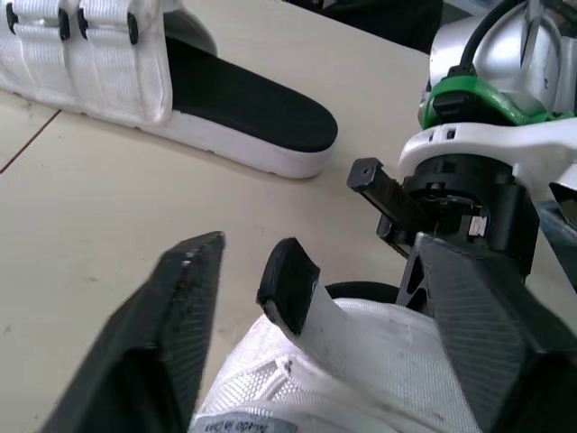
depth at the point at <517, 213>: 13.8 cm
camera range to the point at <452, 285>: 8.5 cm
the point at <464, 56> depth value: 16.4 cm
